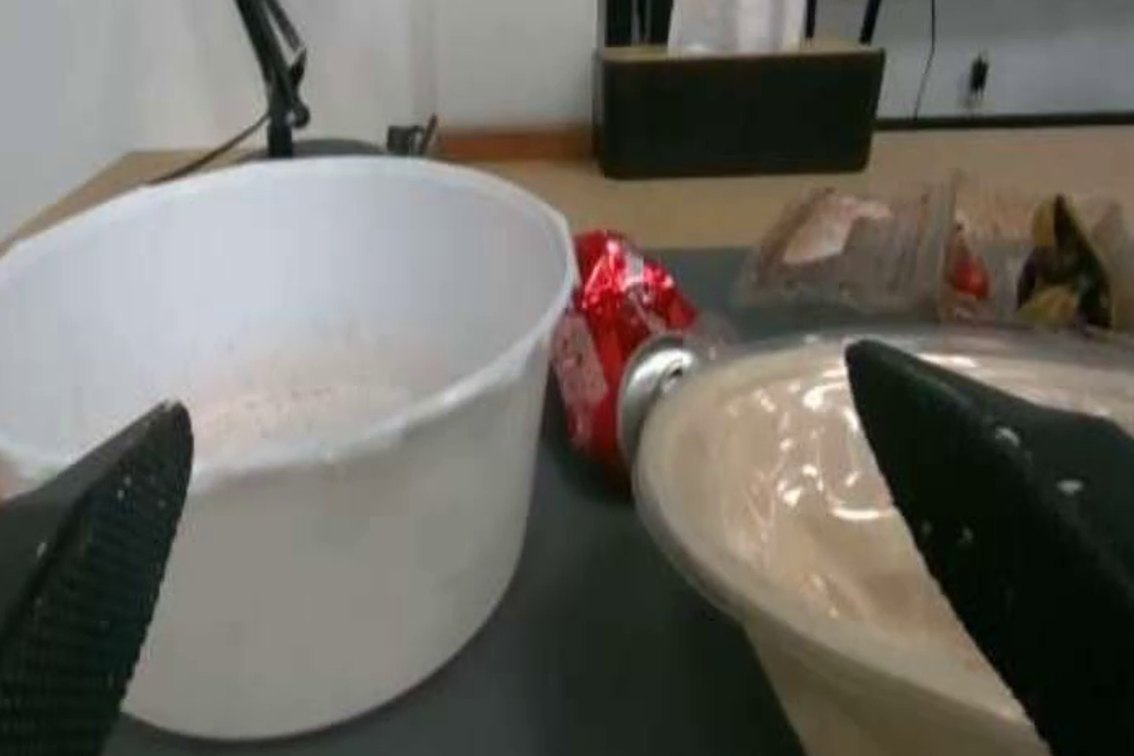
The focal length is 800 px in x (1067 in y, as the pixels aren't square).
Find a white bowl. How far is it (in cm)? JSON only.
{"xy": [259, 417], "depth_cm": 38.0}
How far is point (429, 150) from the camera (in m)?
0.760
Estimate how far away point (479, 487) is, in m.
0.243
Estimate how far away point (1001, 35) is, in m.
2.671
